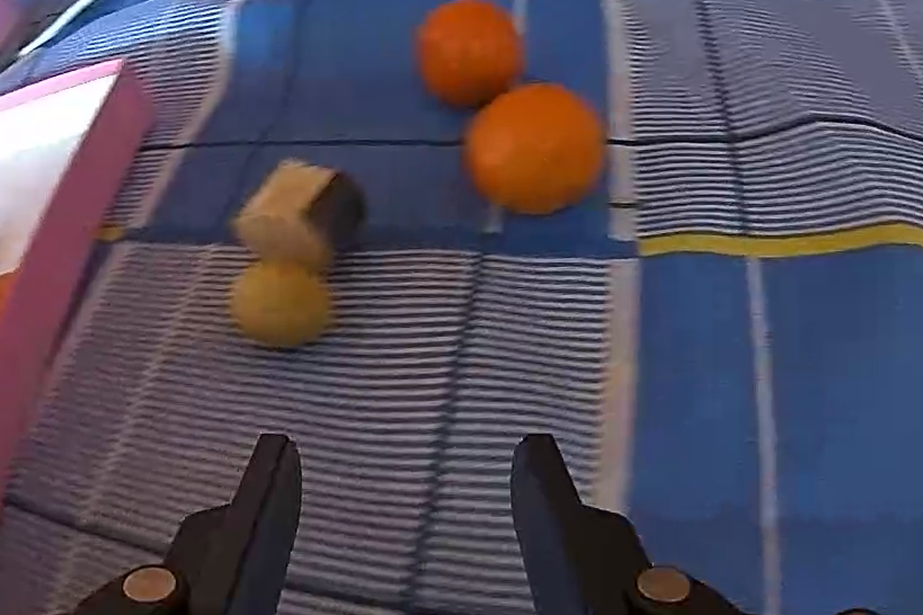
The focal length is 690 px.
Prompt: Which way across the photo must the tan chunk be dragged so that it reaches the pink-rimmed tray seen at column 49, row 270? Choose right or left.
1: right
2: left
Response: 2

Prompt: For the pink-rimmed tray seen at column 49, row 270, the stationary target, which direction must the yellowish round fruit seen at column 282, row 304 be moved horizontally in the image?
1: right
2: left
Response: 2

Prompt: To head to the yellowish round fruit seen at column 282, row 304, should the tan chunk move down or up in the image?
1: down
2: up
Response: 1

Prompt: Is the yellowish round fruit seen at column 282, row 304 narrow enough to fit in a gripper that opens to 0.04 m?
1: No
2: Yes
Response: 2

